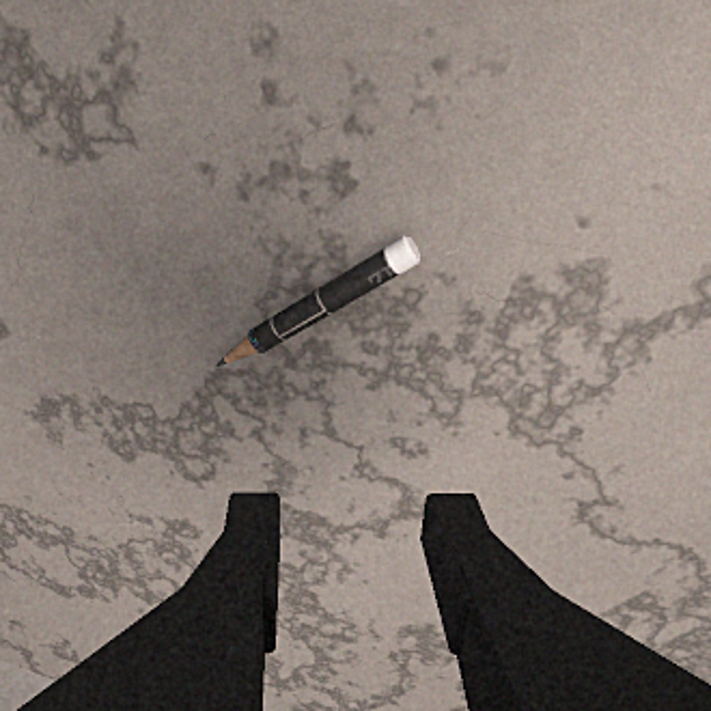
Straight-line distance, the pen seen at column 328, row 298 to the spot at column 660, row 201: 10 cm.
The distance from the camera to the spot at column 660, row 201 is 20 cm.
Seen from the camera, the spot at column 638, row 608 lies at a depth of 27 cm.
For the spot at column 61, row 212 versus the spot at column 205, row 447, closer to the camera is the spot at column 61, row 212.
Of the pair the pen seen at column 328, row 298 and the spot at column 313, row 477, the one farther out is the spot at column 313, row 477.
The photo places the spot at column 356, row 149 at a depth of 20 cm.
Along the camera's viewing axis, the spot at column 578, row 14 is 18 cm out.
